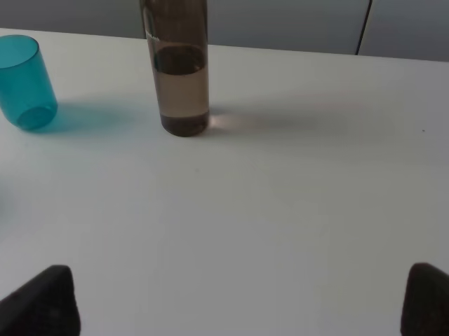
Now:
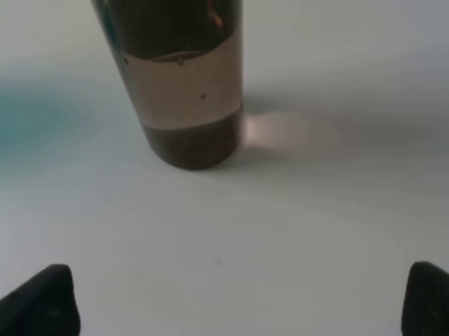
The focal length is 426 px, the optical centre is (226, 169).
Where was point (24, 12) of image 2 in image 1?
[76, 64]
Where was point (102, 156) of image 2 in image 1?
[125, 125]
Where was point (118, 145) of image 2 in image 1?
[133, 121]
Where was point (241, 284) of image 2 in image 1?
[197, 171]
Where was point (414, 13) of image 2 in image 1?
[285, 64]
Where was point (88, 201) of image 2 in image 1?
[120, 143]
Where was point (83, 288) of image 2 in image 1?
[122, 175]
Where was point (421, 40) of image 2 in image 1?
[288, 76]
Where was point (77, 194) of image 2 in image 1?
[114, 140]
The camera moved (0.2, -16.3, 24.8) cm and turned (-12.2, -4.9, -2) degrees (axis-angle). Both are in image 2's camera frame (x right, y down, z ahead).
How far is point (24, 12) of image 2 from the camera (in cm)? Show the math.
Match in image 1: (76, 64)
Lens distortion: small
Corrected for the turn = (76, 64) rotated by (12.2, 4.9, 2) degrees = (111, -40)
Shift in x = 111 - 24 = 87 px
Pixels from centre = 111 - 226 = -115 px
Depth = (focal length × move right - pixels from centre × move ahead) / shift = (426 × 0.2 - (-115) × 24.8) / 87 = (85.2 - (-2852)) / 87 = 2937.2 / 87 = 33.8 cm
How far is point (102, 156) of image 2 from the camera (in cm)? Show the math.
Match in image 1: (125, 125)
Lens distortion: small
Corrected for the turn = (125, 125) rotated by (12.2, 4.9, 2) degrees = (162, 28)
Shift in y = 28 - 156 = -128 px
Pixels from centre = 28 - 169 = -141 px
Depth = (focal length × move down - pixels from centre × move ahead) / shift = (426 × (-16.3) - (-141) × 24.8) / (-128) = (-6943.8 - (-3496.8)) / (-128) = -3447 / (-128) = 26.9 cm
